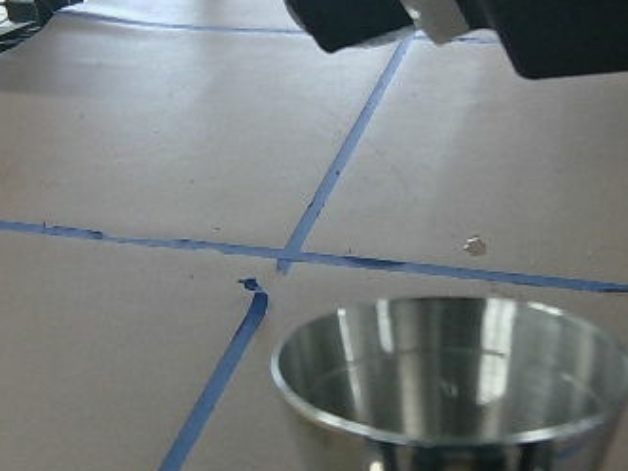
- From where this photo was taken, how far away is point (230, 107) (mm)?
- Looks like 775 mm.
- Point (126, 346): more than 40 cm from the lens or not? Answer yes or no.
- yes
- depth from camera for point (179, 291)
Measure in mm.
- Maybe 546 mm.
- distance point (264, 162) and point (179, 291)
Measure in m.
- Roughly 0.168 m in a straight line.
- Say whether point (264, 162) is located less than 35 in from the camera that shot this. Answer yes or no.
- yes
